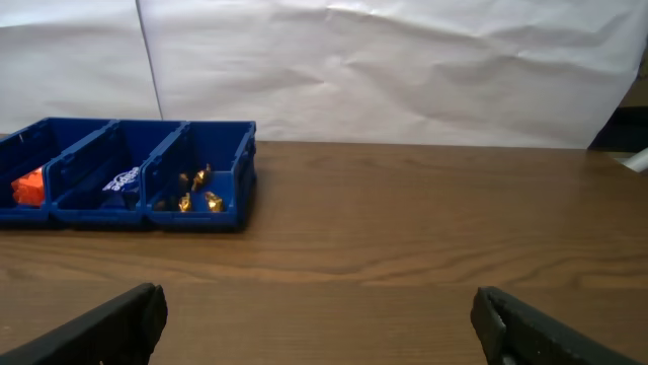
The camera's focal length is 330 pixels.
Should the end effector go left or right so it's aligned with the small gold foil-wrapped candy near (215,202)?
Left.
how far forward along the gripper's axis is the small gold foil-wrapped candy near (215,202) relative to the finger tips
~27.7 cm.
